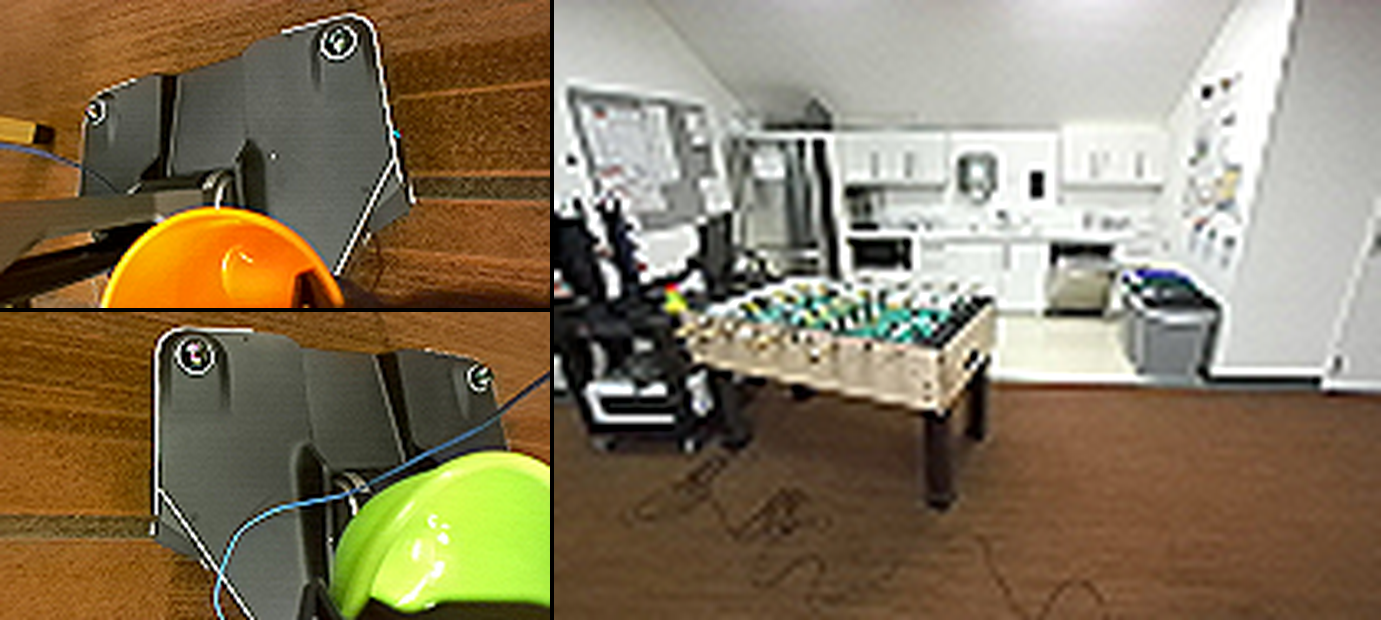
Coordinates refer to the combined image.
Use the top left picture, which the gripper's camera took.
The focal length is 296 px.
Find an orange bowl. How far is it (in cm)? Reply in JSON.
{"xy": [217, 256], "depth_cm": 16.0}
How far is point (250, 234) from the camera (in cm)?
14.6
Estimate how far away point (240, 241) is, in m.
0.153
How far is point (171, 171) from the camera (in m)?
0.591
